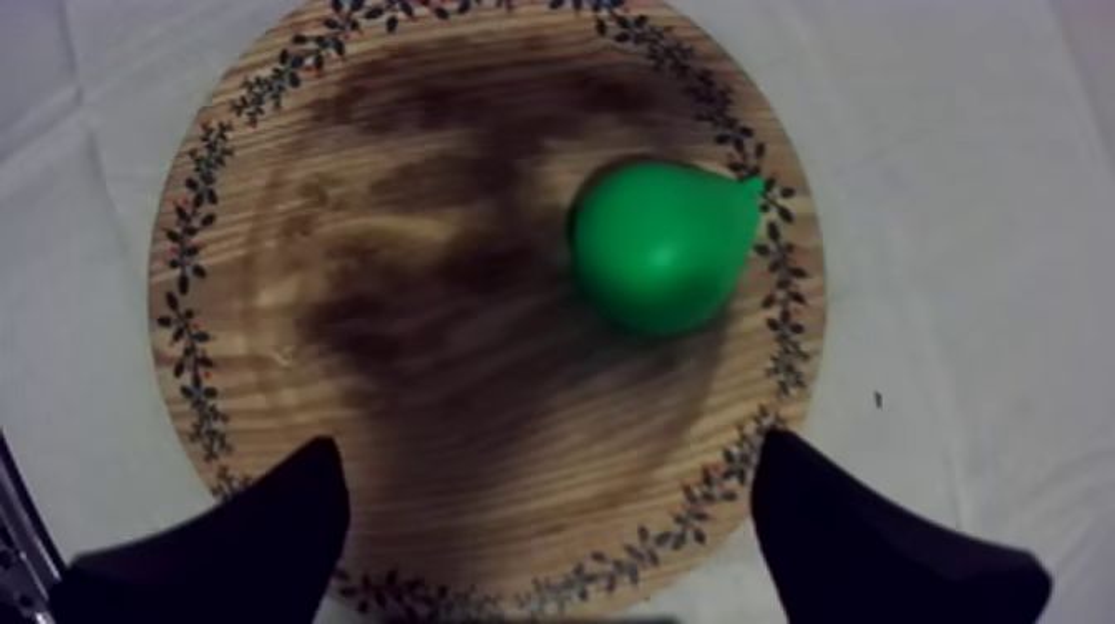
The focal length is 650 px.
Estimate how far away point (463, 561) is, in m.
0.268
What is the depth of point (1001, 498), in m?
0.312
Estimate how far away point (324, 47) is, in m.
0.248
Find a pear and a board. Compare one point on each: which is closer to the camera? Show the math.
Pear: at (664, 246), depth: about 22.0 cm
Board: at (417, 316), depth: about 26.5 cm
Compare the depths: 22.0 < 26.5
Answer: pear
